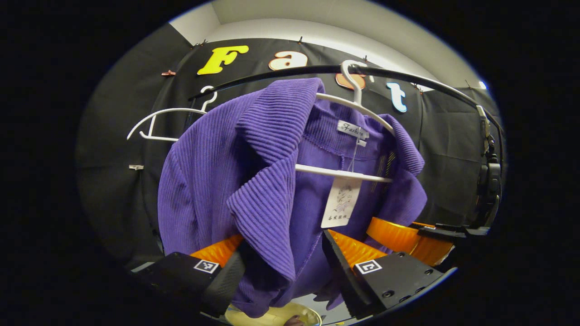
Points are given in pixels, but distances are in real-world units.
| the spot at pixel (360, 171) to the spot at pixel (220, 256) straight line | 0.187 meters |
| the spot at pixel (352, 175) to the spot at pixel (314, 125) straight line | 0.080 meters |
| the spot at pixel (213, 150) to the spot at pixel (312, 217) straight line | 0.137 meters |
